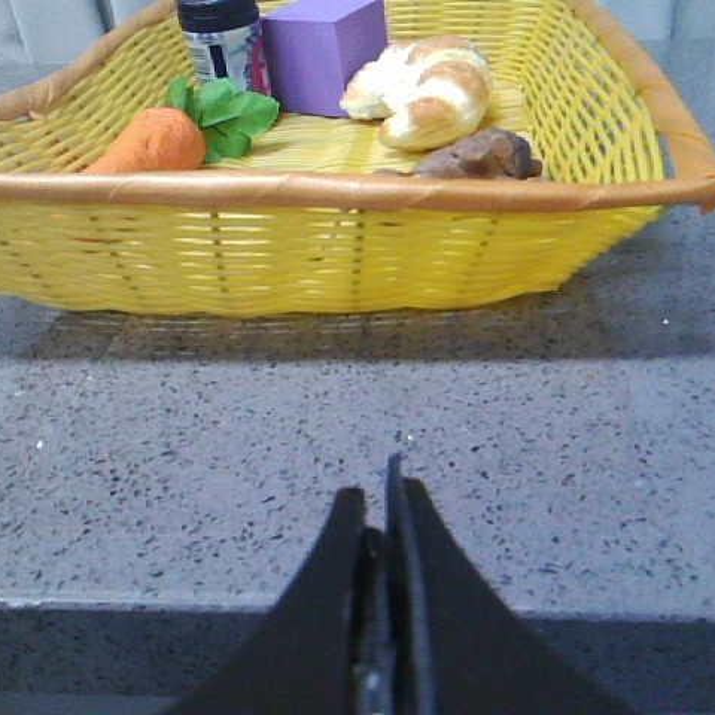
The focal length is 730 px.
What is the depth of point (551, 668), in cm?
6.7
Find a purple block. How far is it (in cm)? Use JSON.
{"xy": [318, 40], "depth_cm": 45.3}
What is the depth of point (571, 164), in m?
0.334
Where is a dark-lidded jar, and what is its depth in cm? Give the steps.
Pixel: (221, 29)
Opposite edges: (188, 46), (262, 46)
Apparent size = 262 - 188 = 74 px
True size: about 4.4 cm
Depth = focal length * true size / apparent size = 730 * 4.4 / 74 = 43.4 cm
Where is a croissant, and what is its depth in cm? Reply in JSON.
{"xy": [426, 85], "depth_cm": 41.2}
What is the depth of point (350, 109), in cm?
46.1
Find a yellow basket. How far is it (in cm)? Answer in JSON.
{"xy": [285, 230], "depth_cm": 22.9}
